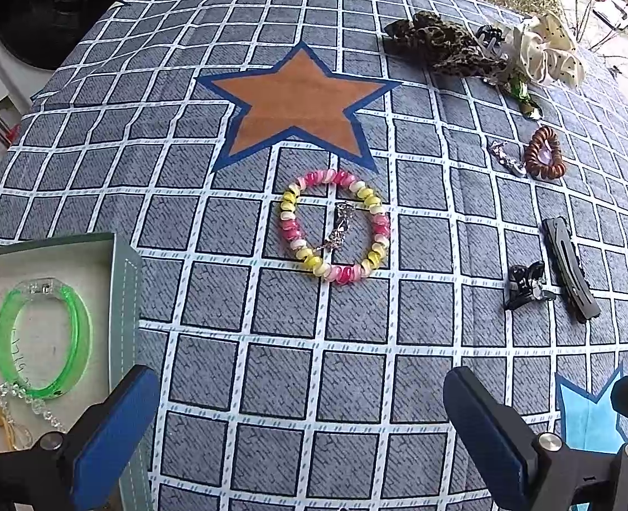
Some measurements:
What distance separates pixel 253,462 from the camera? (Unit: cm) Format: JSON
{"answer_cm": 15.2}
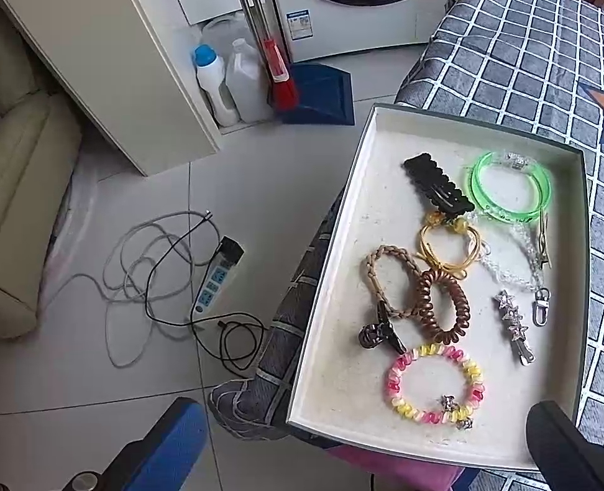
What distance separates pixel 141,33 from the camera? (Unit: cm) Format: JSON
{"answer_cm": 71.9}
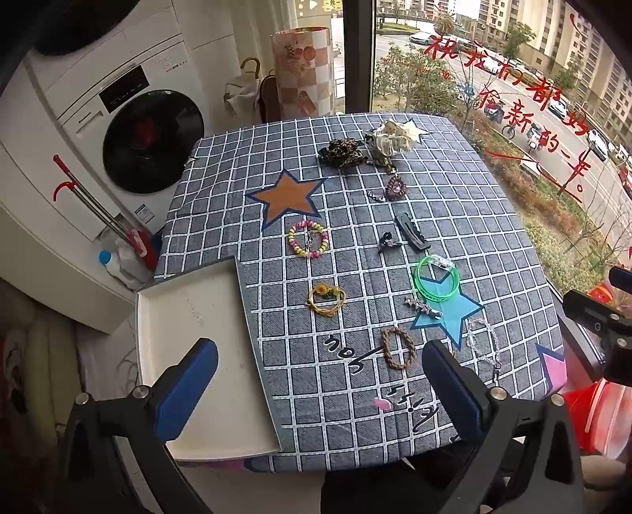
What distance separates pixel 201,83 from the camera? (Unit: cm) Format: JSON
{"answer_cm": 74.0}
